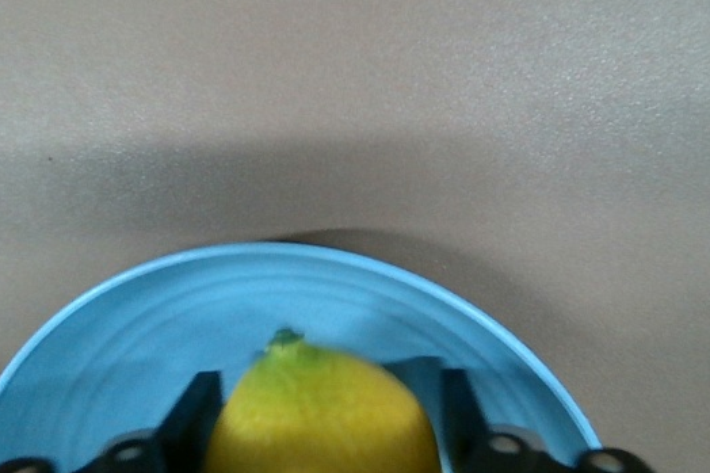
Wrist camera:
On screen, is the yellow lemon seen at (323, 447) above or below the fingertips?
below
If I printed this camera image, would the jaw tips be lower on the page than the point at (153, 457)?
no
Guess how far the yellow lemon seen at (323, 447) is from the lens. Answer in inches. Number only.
4.6
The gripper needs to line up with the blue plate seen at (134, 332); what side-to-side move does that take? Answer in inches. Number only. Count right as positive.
-2.5
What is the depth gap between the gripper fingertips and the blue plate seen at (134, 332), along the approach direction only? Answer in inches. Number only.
0.2
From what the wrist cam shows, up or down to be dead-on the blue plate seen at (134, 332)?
up
